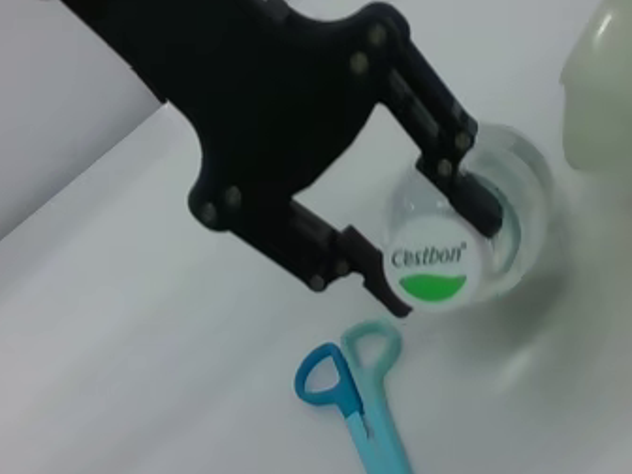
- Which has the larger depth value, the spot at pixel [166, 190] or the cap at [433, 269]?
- the spot at pixel [166, 190]
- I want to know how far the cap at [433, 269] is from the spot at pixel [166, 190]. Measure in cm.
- approx. 38.5 cm
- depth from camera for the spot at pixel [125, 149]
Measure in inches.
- approx. 33.4 in
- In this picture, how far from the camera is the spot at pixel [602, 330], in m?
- approx. 0.442 m
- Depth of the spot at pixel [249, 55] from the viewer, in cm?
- approx. 35.2 cm
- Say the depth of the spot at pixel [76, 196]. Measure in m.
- approx. 0.839 m
